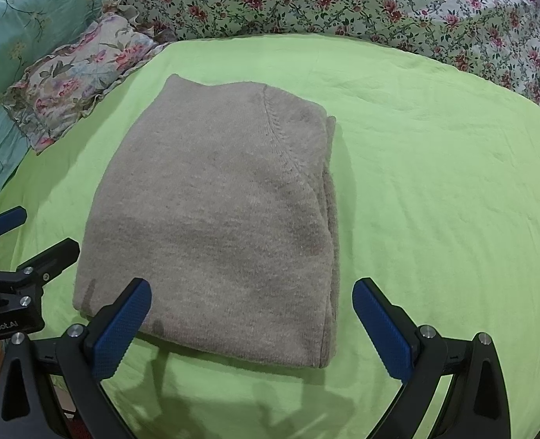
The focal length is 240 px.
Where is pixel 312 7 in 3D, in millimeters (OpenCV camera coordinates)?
(98, -429, 345)

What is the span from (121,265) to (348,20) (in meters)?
0.565

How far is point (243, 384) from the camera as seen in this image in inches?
5.89

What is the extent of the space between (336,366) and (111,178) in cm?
24.9

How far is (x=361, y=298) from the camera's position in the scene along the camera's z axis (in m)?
0.106

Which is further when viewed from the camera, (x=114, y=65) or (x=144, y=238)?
(x=114, y=65)

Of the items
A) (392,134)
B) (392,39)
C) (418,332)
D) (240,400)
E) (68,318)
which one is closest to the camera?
(418,332)

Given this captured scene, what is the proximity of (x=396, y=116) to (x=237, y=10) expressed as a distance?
1.327ft

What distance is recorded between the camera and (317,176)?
7.34 inches

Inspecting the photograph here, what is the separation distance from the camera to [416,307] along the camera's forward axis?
164mm

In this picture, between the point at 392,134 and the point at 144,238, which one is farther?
the point at 392,134

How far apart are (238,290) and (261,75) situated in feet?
1.126

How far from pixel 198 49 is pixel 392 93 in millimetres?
408

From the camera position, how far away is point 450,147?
24.4 centimetres

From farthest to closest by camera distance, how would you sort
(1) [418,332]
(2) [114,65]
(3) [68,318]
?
(2) [114,65]
(3) [68,318]
(1) [418,332]

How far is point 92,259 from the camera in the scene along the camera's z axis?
0.565ft

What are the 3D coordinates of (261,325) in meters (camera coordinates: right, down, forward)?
(-0.005, 0.069, 0.147)

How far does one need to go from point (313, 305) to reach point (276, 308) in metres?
0.024

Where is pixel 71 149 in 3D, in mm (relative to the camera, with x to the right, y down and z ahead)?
(-399, -139, 349)

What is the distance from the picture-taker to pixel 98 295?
0.162 metres

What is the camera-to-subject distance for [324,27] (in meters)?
0.385

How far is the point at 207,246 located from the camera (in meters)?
0.166

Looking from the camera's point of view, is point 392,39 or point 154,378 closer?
point 154,378
